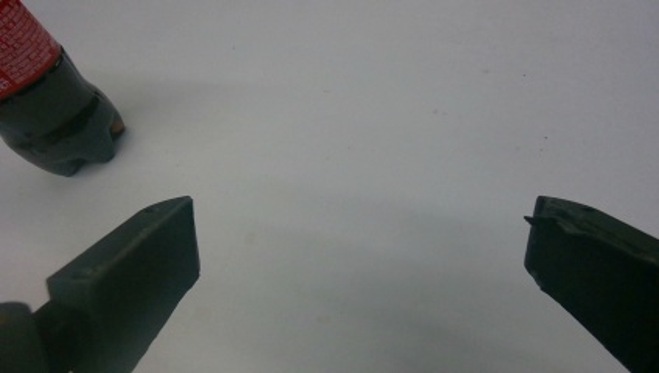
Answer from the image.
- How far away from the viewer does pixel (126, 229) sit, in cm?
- Roughly 7.3 cm
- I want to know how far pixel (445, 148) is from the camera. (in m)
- Roughly 0.193 m
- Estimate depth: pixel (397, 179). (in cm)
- Roughly 18.6 cm
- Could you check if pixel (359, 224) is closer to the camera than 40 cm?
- Yes
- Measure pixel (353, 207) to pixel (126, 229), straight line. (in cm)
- Roughly 12.1 cm
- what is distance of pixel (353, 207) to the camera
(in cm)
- Roughly 18.0 cm
